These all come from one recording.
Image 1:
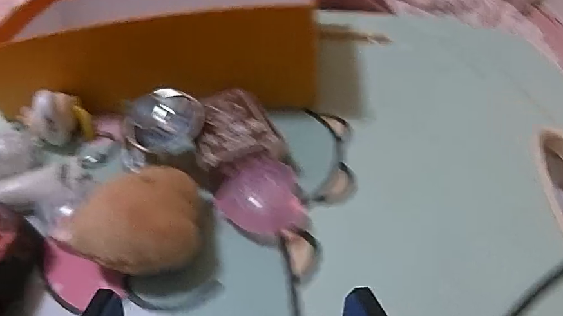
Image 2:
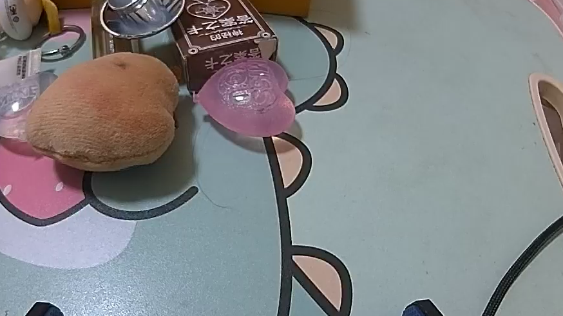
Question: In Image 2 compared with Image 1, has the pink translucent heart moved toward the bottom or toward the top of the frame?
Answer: Toward the top

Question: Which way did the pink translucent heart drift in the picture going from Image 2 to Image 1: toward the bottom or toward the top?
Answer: Toward the bottom

